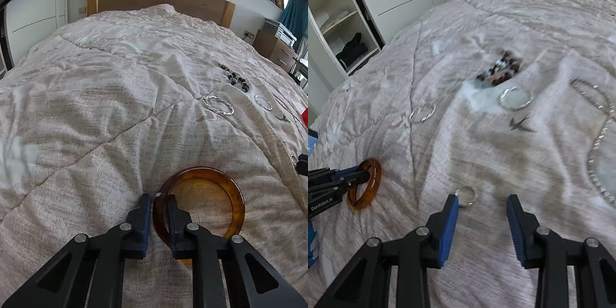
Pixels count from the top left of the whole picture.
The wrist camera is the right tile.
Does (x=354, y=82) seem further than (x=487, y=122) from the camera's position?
Yes

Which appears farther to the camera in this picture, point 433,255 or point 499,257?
point 499,257

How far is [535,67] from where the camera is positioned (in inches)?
7.57

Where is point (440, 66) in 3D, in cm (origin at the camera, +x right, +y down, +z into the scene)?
(-4.2, -15.3, 27.0)

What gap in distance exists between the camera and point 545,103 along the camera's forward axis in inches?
5.97

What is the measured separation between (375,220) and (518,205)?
15.6 centimetres

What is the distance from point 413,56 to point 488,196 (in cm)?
39.8

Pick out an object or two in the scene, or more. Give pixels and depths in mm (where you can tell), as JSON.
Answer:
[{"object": "dark bead bracelet", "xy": [502, 71]}, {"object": "bird pendant", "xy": [521, 125], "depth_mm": 148}, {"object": "silver hoop", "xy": [517, 99]}, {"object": "twisted silver bangle", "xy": [423, 113]}, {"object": "small silver ring", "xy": [467, 196]}]

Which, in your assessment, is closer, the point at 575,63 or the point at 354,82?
the point at 575,63

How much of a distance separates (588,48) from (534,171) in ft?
0.869

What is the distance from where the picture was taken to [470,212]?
127mm

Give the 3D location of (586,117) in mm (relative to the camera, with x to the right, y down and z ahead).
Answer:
(121, -36, 131)

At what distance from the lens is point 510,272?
94 mm

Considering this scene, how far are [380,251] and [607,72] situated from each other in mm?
298

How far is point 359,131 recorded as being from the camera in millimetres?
244

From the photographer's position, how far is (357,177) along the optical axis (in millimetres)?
192

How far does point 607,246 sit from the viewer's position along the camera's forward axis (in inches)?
2.94

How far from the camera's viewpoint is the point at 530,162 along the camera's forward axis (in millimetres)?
128
